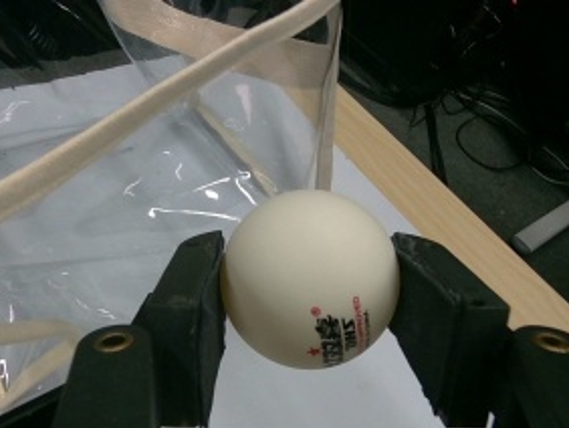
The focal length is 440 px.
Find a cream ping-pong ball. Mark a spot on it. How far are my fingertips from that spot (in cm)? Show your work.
Where the fingertips would meet: pixel (306, 267), depth: about 11.2 cm
Cream ping-pong ball: pixel (309, 277), depth: about 8.0 cm
Forward = object depth - fingertip depth = 8.0 - 11.2 = -3.2 cm
Right of the fingertips: about -0.2 cm
Down from the fingertips: about 0.0 cm
Distance = sqrt(forward^2 + right^2 + down^2) = sqrt((-3.2)^2 + (-0.2)^2 + 0.0^2) = 3.2 cm
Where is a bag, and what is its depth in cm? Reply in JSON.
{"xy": [41, 168], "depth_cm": 12.3}
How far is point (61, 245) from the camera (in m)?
0.316
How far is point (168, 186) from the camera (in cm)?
36.6
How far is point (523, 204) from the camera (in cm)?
142.5
